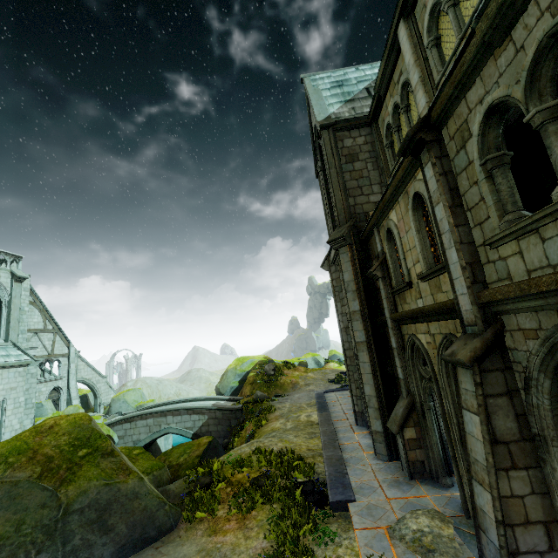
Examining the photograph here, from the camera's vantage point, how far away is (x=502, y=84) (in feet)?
12.5

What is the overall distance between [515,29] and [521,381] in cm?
481

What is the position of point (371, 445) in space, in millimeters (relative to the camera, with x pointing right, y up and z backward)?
(3755, -6751, -11281)

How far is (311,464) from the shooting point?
33.1 feet

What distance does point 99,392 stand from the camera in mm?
31219

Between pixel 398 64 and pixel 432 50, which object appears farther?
pixel 398 64

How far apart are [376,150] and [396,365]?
9.44 metres

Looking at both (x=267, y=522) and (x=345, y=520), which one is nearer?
(x=345, y=520)

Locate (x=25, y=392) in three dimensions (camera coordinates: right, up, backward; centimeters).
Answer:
(-1742, -782, -1919)

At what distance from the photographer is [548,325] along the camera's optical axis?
11.9 ft

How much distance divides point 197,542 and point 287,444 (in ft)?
18.3

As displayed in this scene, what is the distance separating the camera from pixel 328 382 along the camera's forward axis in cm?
2642

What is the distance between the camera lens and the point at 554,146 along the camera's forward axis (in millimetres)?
3318

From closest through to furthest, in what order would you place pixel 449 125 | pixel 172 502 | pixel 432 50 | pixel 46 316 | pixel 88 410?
pixel 449 125
pixel 432 50
pixel 172 502
pixel 46 316
pixel 88 410

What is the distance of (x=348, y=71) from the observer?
15688mm

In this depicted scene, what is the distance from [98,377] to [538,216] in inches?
1513

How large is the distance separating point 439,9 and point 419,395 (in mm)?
10811

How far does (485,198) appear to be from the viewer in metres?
4.48

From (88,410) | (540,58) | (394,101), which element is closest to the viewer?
(540,58)

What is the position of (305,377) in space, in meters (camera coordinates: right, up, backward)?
(2.69, -9.92, -28.22)

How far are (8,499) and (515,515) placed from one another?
11.4 m

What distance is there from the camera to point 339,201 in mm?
12406

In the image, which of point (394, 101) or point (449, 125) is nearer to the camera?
point (449, 125)
